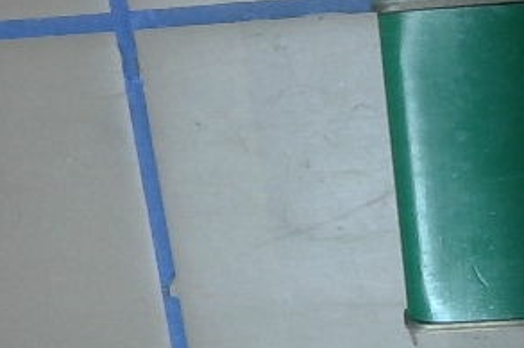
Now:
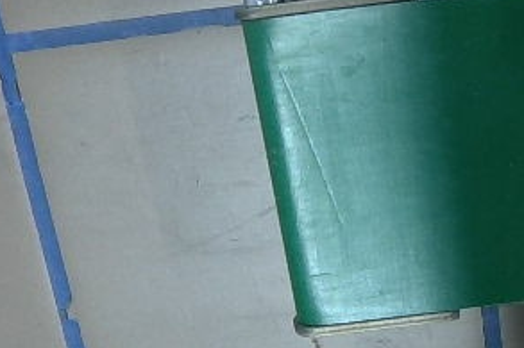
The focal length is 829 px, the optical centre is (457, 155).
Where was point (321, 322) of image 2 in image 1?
[431, 318]
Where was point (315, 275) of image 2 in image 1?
[428, 271]
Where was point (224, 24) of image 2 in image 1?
[348, 11]
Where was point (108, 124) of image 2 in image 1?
[223, 105]
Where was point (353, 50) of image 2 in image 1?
[487, 48]
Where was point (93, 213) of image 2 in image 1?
[203, 193]
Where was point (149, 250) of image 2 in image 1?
[255, 233]
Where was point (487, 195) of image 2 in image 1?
out of view
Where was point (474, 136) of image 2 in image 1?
out of view
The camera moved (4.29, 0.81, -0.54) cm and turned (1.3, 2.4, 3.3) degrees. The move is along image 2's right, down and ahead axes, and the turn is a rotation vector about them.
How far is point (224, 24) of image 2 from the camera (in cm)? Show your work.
Match in image 1: (348, 11)
Lens distortion: small
With the camera's turn undone = (348, 11) rotated by (-1.3, -2.4, -3.3) degrees = (305, 37)
Disparity in x = 305 − 224 = 81 px
Pixels from centre = 305 − 457 = -152 px
Depth = (focal length × move right − pixels from centre × move ahead) ÷ disparity = (829 × 4.29 − (-152) × (-0.54)) ÷ 81 = (3556.41 − 82.08) ÷ 81 = 3474.33 ÷ 81 = 42.9 cm
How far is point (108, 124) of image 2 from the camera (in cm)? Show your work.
Match in image 1: (223, 105)
Lens distortion: small
With the camera's turn undone = (223, 105) rotated by (-1.3, -2.4, -3.3) degrees = (183, 138)
Disparity in x = 183 − 108 = 75 px
Pixels from centre = 183 − 457 = -274 px
Depth = (focal length × move right − pixels from centre × move ahead) ÷ disparity = (829 × 4.29 − (-274) × (-0.54)) ÷ 75 = (3556.41 − 147.96) ÷ 75 = 3408.45 ÷ 75 = 45.4 cm
